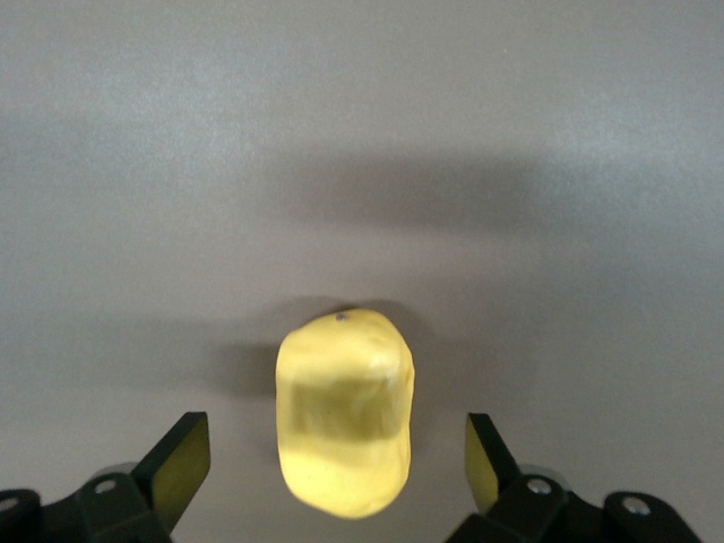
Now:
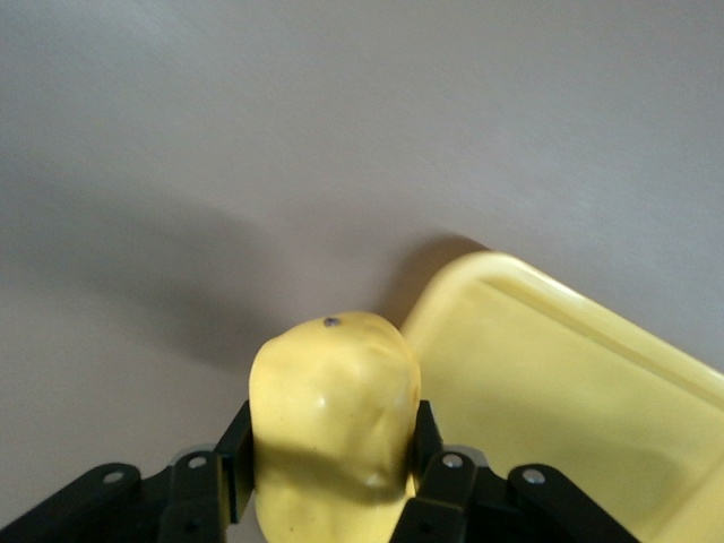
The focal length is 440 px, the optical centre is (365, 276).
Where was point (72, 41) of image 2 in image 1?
[621, 345]
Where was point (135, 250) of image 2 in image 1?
[693, 513]
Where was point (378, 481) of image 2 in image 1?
moved
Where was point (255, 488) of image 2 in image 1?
on the gripper
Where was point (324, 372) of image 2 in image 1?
moved
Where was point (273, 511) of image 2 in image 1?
moved
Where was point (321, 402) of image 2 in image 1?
moved
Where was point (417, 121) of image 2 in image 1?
out of view
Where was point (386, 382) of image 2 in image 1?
moved
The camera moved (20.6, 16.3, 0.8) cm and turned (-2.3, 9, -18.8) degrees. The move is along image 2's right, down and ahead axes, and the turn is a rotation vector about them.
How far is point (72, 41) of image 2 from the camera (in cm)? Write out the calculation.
In image 1: (621, 345)
Lens distortion: small
With the camera's turn undone = (621, 345) rotated by (2.3, -9, 18.8) degrees = (506, 385)
Shift in x = 506 - 72 = 434 px
Pixels from centre = 506 - 365 = 141 px
Depth = (focal length * move right - pixels from centre * move ahead) / shift = (440 * 20.6 - 141 * 0.8) / 434 = (9064 - 112.8) / 434 = 8951.2 / 434 = 20.6 cm
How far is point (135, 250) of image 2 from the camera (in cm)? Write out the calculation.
In image 1: (693, 513)
Lens distortion: small
With the camera's turn undone = (693, 513) rotated by (2.3, -9, 18.8) degrees = (513, 545)
Shift in x = 513 - 135 = 378 px
Pixels from centre = 513 - 365 = 148 px
Depth = (focal length * move right - pixels from centre * move ahead) / shift = (440 * 20.6 - 148 * 0.8) / 378 = (9064 - 118.4) / 378 = 8945.6 / 378 = 23.7 cm
